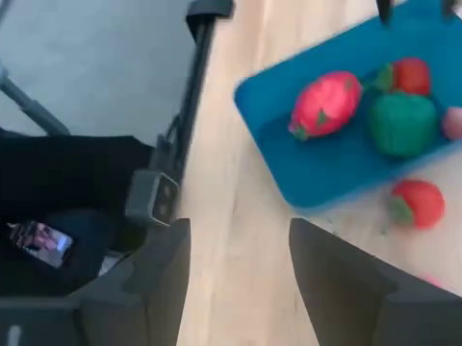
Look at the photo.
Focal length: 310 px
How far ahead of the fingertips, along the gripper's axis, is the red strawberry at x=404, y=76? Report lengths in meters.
0.185

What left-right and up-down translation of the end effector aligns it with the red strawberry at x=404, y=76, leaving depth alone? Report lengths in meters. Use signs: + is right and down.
(+0.152, -0.042)

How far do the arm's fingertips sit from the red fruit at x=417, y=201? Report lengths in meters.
0.189

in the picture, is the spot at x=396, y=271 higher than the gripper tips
no

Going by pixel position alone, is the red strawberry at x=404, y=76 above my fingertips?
yes

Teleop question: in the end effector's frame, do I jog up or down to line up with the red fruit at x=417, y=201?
down

